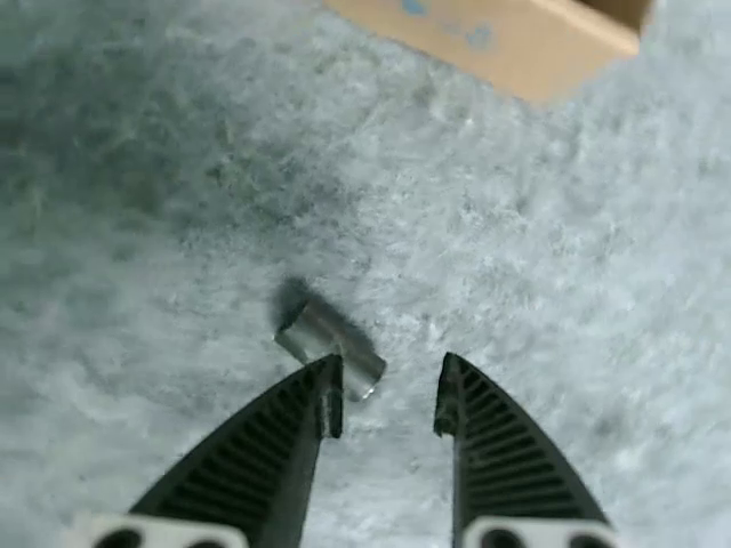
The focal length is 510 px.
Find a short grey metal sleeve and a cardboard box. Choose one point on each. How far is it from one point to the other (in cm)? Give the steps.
Short grey metal sleeve: pixel (315, 333), depth ≈ 15.9 cm
Cardboard box: pixel (537, 48), depth ≈ 15.4 cm
Gap in the image plane ≈ 10.9 cm
Depth gap = 15.9 − 15.4 = 0.5 cm
Distance = √(gap in the image plane² + depth gap²) = √(10.9² + 0.5²) = 10.9 cm
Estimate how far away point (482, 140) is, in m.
0.186
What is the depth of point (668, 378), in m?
0.205
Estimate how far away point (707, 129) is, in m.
0.209
